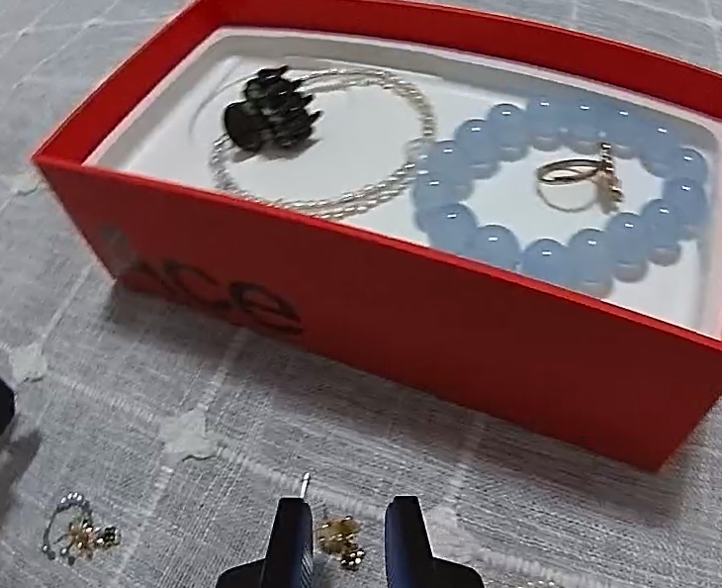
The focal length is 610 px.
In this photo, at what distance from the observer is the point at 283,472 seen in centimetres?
14.8

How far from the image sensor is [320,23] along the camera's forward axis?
186 millimetres

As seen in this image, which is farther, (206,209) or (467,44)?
(467,44)

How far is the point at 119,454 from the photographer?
0.513ft

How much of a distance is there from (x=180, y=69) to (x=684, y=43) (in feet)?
0.726

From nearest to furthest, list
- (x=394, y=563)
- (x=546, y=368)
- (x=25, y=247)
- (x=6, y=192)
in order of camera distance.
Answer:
(x=394, y=563) < (x=546, y=368) < (x=25, y=247) < (x=6, y=192)

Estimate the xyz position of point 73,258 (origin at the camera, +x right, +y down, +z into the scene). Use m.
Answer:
(-0.104, -0.015, 0.205)

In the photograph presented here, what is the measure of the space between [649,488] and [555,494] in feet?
0.080

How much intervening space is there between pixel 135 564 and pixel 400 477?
0.235 ft

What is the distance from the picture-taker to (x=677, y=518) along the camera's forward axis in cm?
12.5

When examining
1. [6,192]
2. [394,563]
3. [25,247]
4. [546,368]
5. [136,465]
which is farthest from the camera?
[6,192]

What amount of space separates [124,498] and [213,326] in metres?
0.057

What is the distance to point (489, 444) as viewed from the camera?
0.145m

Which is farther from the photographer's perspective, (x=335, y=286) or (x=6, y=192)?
(x=6, y=192)

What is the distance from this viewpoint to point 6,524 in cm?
14.7

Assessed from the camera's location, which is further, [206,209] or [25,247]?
[25,247]

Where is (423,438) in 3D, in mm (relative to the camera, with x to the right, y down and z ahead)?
(16, 36, 148)

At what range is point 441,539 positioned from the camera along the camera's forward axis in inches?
5.18

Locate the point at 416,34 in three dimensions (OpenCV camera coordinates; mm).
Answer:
(17, -80, 175)

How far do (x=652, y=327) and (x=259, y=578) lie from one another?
77 millimetres

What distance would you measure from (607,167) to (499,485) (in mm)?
83

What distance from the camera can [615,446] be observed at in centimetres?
13.3

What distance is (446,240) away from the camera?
0.445 ft
